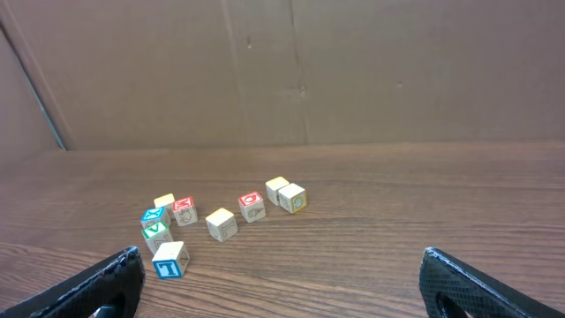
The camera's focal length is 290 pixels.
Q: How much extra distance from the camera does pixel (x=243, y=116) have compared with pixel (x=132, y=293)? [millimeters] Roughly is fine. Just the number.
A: 589
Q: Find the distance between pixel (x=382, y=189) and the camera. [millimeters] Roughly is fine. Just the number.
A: 451
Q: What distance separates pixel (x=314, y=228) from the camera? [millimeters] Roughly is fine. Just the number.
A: 393
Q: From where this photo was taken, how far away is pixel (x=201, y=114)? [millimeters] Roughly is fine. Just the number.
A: 712
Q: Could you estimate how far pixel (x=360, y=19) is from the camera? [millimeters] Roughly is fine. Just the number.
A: 519
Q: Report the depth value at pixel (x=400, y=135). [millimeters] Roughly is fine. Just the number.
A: 590
